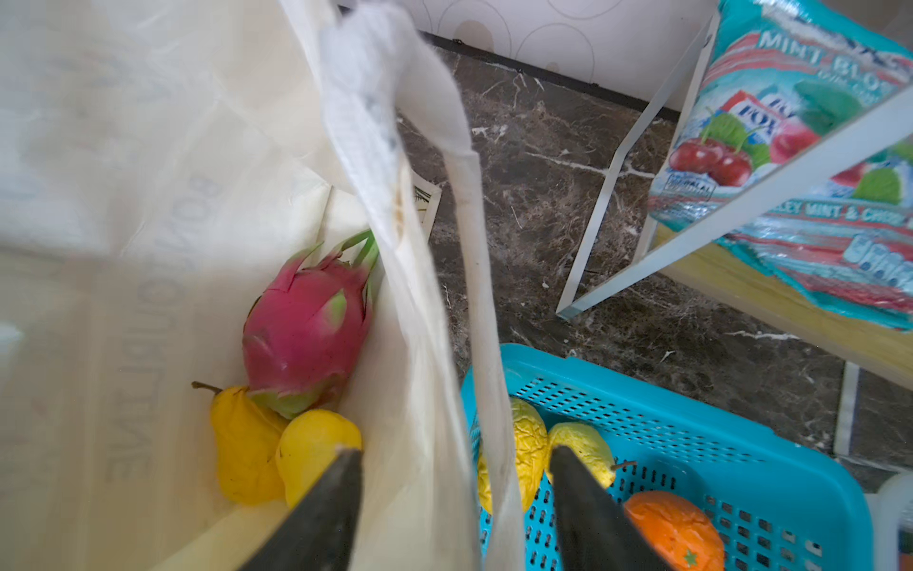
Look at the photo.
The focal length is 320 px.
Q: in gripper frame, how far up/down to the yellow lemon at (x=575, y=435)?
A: 13.4 cm down
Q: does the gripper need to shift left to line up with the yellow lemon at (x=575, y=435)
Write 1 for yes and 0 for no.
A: 0
